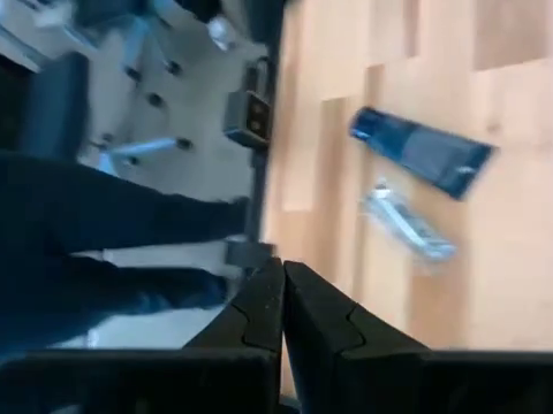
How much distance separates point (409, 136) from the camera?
305 mm

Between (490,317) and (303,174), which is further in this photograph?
(303,174)

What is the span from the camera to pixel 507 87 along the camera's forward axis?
0.293 m

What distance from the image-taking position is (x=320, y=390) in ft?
0.230

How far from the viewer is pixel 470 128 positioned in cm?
30.0

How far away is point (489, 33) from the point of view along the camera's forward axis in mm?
308

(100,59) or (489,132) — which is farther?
(100,59)

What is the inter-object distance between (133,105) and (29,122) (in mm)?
614

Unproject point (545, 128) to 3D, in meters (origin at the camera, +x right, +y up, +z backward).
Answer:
(0.187, 0.055, -0.275)

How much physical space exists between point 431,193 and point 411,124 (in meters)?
0.057

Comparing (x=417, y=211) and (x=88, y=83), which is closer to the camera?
(x=417, y=211)

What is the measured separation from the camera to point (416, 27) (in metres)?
0.341

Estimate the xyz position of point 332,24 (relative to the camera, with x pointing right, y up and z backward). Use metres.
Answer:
(0.057, 0.188, -0.390)

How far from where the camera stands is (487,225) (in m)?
0.279

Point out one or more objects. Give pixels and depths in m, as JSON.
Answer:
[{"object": "blue packet", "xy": [419, 143], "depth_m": 0.302}]

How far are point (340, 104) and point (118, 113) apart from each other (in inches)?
76.94

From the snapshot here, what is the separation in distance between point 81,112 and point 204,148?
1.646ft

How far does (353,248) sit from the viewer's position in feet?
1.070
